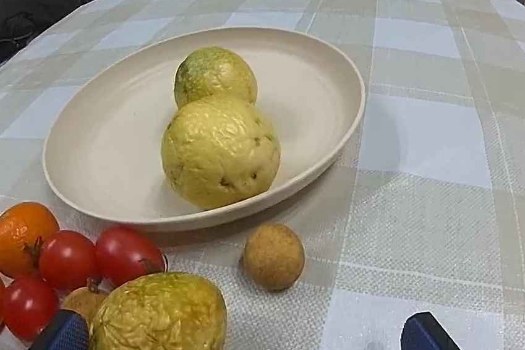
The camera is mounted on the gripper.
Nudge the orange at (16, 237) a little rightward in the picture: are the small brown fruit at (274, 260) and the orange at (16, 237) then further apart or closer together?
closer together

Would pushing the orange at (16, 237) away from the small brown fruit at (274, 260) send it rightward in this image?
no

